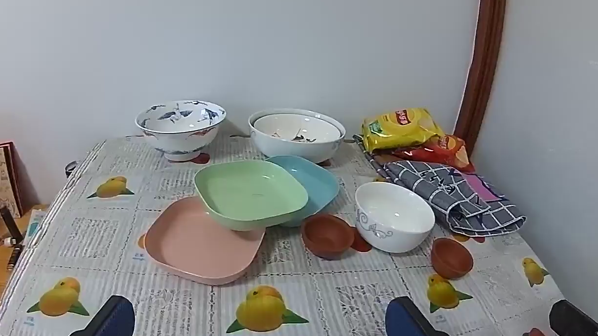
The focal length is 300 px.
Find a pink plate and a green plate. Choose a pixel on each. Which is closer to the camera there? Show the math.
Pink plate: at (202, 247), depth ≈ 38.3 cm
Green plate: at (251, 193), depth ≈ 43.8 cm
Depths: 38.3 < 43.8
Closer: pink plate
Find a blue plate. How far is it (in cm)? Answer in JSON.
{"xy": [311, 178], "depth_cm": 50.0}
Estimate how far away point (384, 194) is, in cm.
43.9
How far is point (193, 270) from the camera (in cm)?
35.3
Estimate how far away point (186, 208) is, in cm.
42.4
